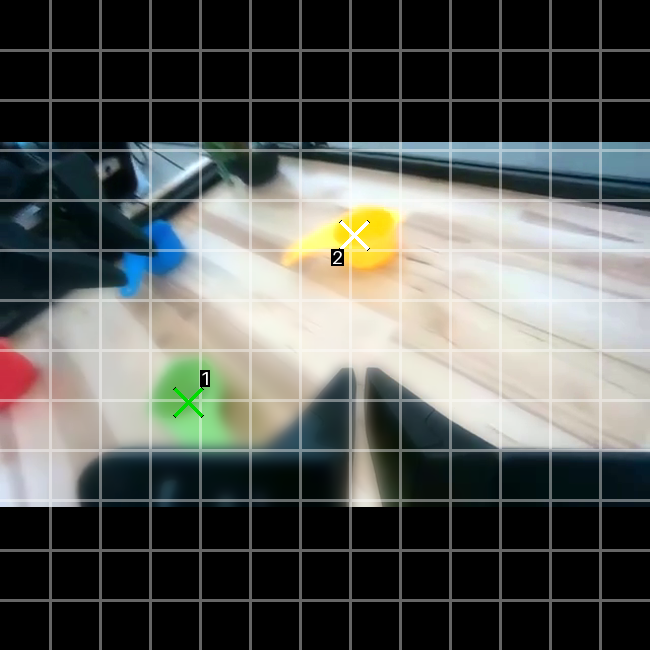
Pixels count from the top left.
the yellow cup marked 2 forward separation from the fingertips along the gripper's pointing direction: 30.6 centimeters
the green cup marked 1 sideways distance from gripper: Left 15.3 centimeters
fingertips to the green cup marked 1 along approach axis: 18.7 centimeters
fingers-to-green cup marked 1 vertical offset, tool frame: Down 13.1 centimeters
